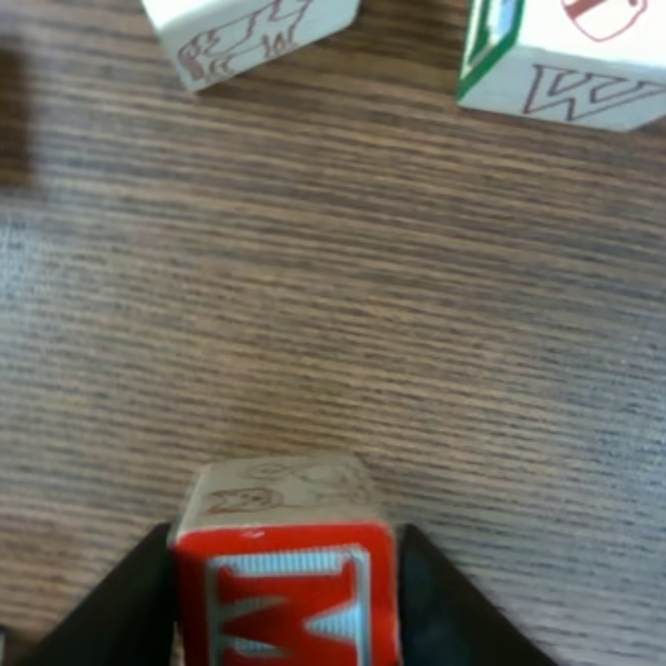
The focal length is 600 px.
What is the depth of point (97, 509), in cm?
11.2
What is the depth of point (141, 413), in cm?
11.0
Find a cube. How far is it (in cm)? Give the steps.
Pixel: (283, 542)
Edge pixels: (178, 566), (395, 559)
Size in the image = √((395 − 178)² + (566 − 559)²) = 217 px
Physical size ≈ 2.9 cm
Distance = focal length × physical size / size in the image = 600 × 2.9 / 217 = 8.0 cm
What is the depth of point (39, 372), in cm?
10.9
